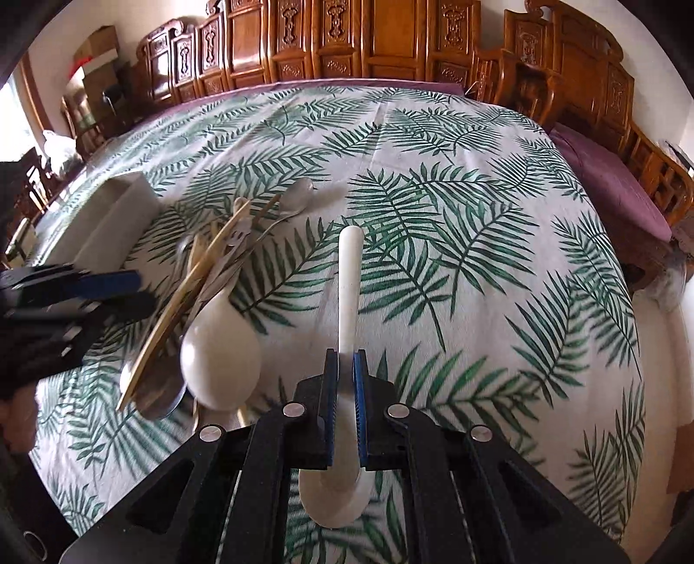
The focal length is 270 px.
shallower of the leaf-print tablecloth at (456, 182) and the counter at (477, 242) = The counter.
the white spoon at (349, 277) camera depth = 13.9 centimeters.
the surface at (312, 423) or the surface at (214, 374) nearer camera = The surface at (312, 423).
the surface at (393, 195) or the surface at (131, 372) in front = The surface at (131, 372).
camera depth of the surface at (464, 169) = 24.8 centimeters.
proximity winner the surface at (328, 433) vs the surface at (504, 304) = The surface at (328, 433).
